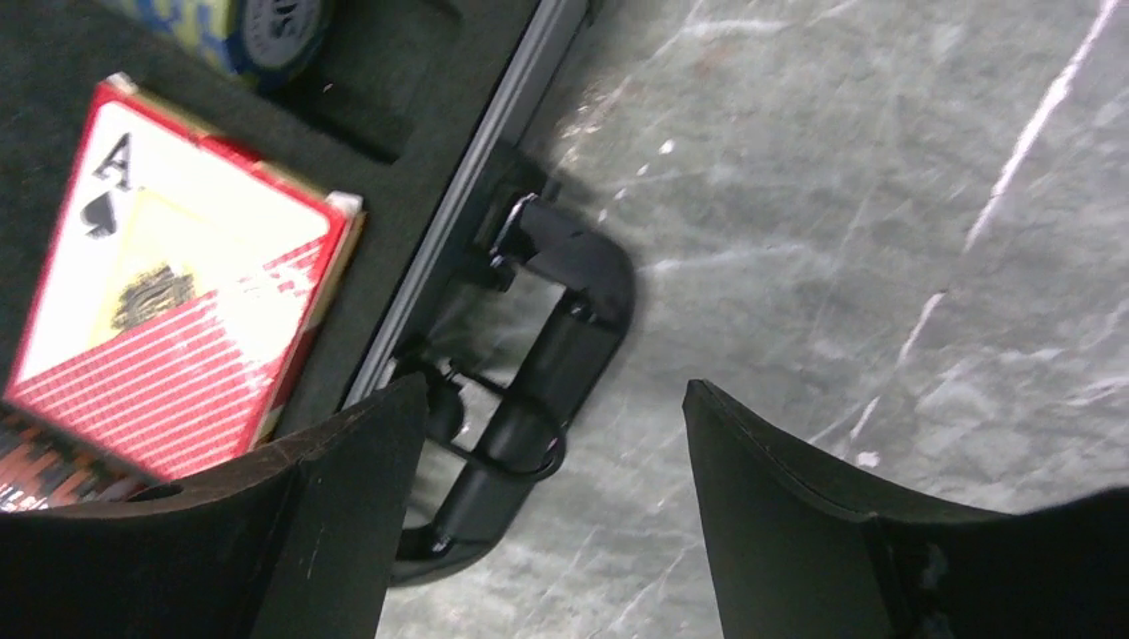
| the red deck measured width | 6.6 cm |
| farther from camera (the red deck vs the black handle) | The black handle |
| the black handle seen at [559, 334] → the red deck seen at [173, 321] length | 10.2 cm |
